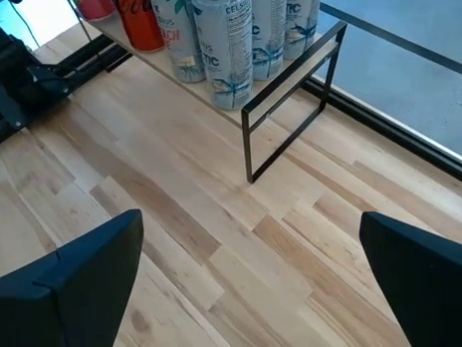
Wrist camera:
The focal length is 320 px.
Question: After a horizontal flip of the picture, would the canned beverage at pixel (266, 59) sit further to the right or left than the red can at pixel (137, 24)?
Answer: left

Question: If the canned beverage at pixel (266, 59) were moved slightly leftward in the frame, would it get farther from the red can at pixel (137, 24) in the image?
Answer: no

